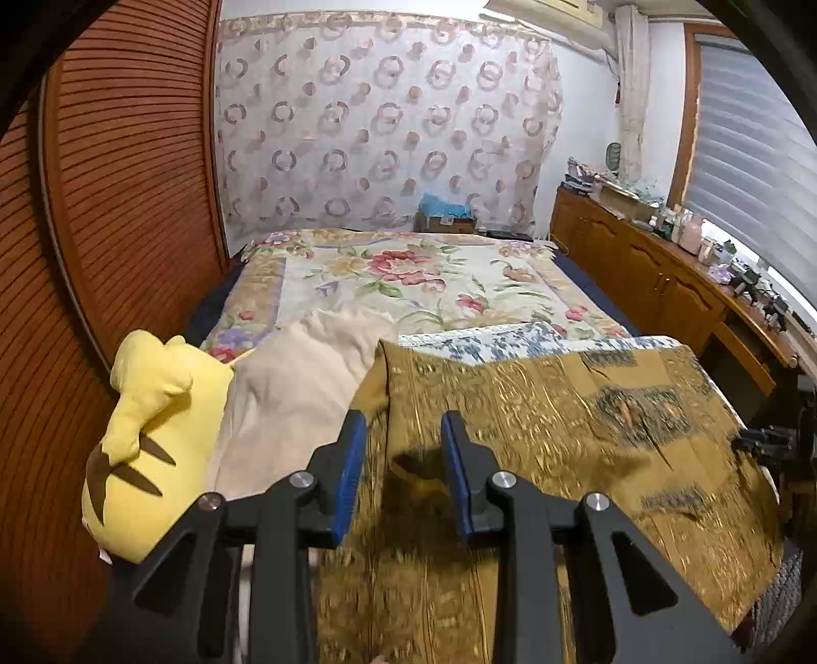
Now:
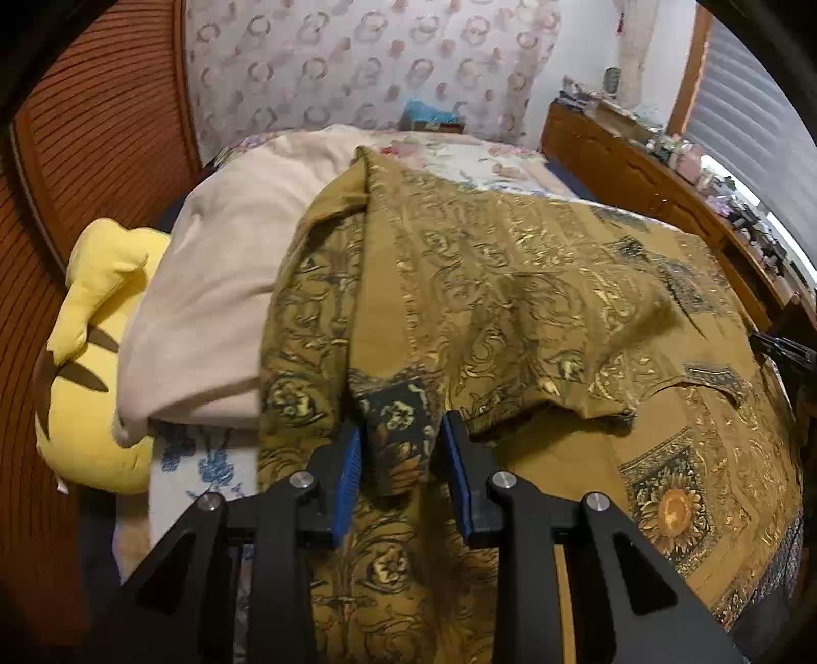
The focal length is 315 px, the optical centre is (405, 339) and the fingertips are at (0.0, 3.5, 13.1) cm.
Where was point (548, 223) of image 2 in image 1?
[536, 387]
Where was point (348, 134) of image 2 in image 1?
[370, 320]
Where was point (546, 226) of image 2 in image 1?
[534, 391]
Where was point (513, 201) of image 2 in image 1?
[507, 371]
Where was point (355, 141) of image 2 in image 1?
[377, 330]
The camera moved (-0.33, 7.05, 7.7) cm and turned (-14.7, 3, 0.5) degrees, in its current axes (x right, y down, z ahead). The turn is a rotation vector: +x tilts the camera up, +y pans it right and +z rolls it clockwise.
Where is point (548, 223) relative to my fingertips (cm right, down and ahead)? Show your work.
In image 1: (536, 387)
Lens distortion: too large to triangulate
Estimated depth ~ 23.9 cm
Right of the camera ~ 12.3 cm
Down from the camera ~ -10.0 cm
From the fingertips = (right, down, depth) - fingertips = (12.3, -10.0, 23.9) - (0.0, 3.5, 13.1) = (12.3, -13.5, 10.8) cm
Would the fingertips close on that exact spot? no
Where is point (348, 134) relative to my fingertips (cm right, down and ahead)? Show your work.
In image 1: (370, 320)
Lens distortion: too large to triangulate
Estimated depth ~ 21.6 cm
Right of the camera ~ -4.7 cm
Down from the camera ~ -16.9 cm
From the fingertips = (right, down, depth) - fingertips = (-4.7, -16.9, 21.6) - (0.0, 3.5, 13.1) = (-4.7, -20.4, 8.5) cm
Would the fingertips close on that exact spot? no
